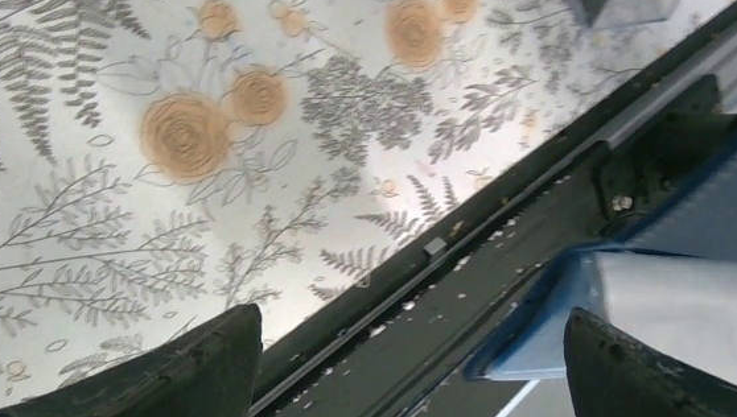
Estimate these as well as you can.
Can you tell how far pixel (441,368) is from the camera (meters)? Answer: Approximately 0.368 m.
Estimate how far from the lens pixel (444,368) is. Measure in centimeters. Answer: About 36.9 cm.
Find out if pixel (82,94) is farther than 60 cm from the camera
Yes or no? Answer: no
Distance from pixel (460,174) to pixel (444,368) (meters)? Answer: Straight line: 0.129 m.
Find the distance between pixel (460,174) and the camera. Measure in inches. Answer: Estimated at 14.4 in.
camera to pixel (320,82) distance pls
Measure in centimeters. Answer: 30.8 cm.
